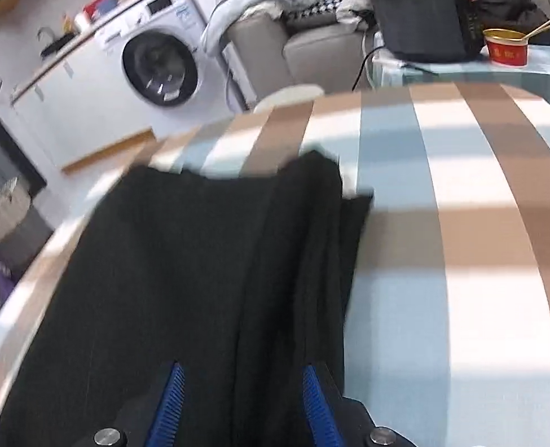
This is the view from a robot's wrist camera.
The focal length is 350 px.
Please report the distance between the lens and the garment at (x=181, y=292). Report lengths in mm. About 236 millimeters
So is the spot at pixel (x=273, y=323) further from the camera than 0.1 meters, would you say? Yes
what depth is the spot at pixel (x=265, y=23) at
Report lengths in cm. About 138.6 centimeters
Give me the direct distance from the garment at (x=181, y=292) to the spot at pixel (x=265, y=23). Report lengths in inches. About 59.1 inches
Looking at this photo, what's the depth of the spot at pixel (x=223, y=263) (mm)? About 244 millimeters
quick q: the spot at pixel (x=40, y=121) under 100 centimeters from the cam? No
